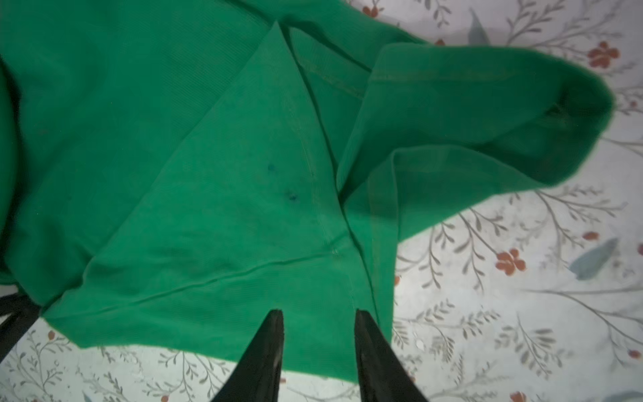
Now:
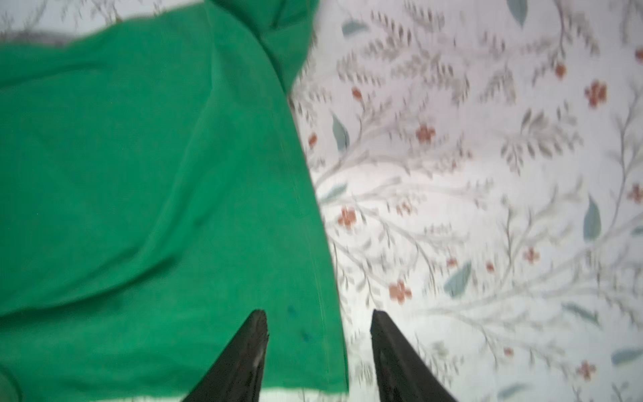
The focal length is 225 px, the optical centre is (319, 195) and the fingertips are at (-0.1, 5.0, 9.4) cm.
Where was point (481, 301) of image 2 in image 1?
[617, 289]
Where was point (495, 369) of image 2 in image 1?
[610, 370]
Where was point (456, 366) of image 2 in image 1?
[561, 358]
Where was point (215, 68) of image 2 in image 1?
out of view
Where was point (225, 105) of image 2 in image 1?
out of view
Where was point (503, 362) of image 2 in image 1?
[622, 365]
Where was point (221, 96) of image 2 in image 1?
out of view
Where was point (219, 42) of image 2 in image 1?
out of view
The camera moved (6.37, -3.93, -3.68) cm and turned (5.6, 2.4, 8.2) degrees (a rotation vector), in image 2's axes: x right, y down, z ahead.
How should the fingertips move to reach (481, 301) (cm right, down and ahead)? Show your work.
Match in image 1: (617, 289)
Lens distortion: small
Corrected for the turn = (617, 289) rotated by (-5.6, -2.4, -8.2) degrees = (614, 267)
Disparity in x = 614 - 481 = 133 px
Pixels from centre = 614 - 319 = 295 px
Depth = (focal length · move right - pixels from centre · move ahead) / disparity = (225 · 6.37 - 295 · (-3.68)) / 133 = (1433.25 - (-1085.6)) / 133 = 2518.85 / 133 = 18.9 cm
Right of the camera ≈ 13.7 cm
Down from the camera ≈ 8.4 cm
Offset = (right, down, depth) - fingertips = (13.7, 8.4, 18.9) - (-0.1, 5.0, 9.4) = (13.8, 3.4, 9.5) cm
Between the fingers? no
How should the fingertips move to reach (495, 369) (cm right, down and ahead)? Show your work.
Match in image 1: (610, 370)
Lens distortion: small
Corrected for the turn = (610, 370) rotated by (-5.6, -2.4, -8.2) degrees = (629, 352)
Disparity in x = 629 - 495 = 134 px
Pixels from centre = 629 - 319 = 310 px
Depth = (focal length · move right - pixels from centre · move ahead) / disparity = (225 · 6.37 - 310 · (-3.68)) / 134 = (1433.25 - (-1140.8)) / 134 = 2574.05 / 134 = 19.2 cm
Right of the camera ≈ 15.0 cm
Down from the camera ≈ 13.9 cm
Offset = (right, down, depth) - fingertips = (15.0, 13.9, 19.2) - (-0.1, 5.0, 9.4) = (15.1, 8.9, 9.8) cm
Between the fingers? no
